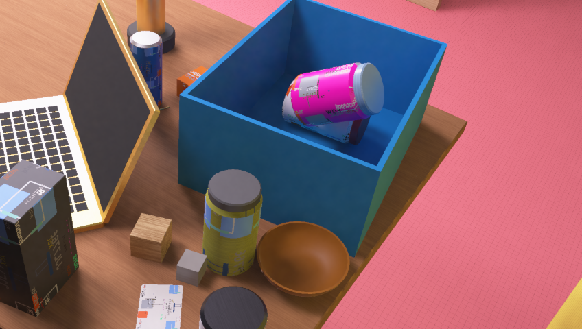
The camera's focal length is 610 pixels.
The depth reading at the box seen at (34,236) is 69.0cm.
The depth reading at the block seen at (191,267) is 80.6cm.
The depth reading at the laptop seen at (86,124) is 96.6cm.
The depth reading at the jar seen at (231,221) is 76.5cm.
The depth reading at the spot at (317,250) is 88.7cm.
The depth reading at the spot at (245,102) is 109.6cm.
